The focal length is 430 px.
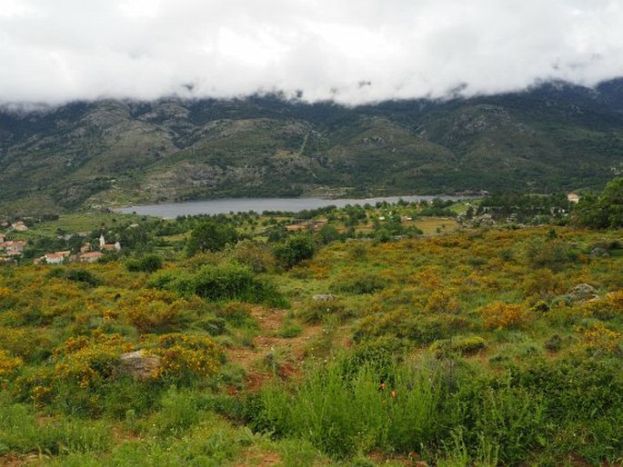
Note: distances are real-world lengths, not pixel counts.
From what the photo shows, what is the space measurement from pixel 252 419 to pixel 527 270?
17.8 m

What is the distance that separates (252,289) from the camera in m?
18.4

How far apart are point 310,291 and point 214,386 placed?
36.9 ft

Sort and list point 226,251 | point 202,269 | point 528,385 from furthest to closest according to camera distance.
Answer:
point 226,251, point 202,269, point 528,385

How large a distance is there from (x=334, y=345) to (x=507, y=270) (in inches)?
546

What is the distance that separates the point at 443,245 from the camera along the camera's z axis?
34656 mm

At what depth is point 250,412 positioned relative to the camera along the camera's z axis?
306 inches

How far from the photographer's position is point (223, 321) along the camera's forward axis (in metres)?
13.7

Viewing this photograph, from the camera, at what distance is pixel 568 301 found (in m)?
14.1

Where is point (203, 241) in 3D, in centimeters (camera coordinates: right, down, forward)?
(-1069, 76, 4281)

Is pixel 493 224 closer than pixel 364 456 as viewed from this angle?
No

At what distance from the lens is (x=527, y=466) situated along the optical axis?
605cm

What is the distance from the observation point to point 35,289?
59.6 ft

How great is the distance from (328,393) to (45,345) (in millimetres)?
8203

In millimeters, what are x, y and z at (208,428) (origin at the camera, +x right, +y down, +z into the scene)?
(-1667, 3165, 7031)

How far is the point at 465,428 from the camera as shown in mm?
6598

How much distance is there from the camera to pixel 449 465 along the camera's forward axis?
5.71m

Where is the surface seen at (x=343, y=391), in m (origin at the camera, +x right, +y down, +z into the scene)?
(0.54, 2.69, 7.39)

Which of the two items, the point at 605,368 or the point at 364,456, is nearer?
the point at 364,456

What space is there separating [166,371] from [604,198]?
45205 mm

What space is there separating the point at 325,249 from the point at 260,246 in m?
7.74

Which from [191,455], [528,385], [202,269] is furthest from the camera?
[202,269]

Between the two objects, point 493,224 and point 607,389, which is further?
point 493,224
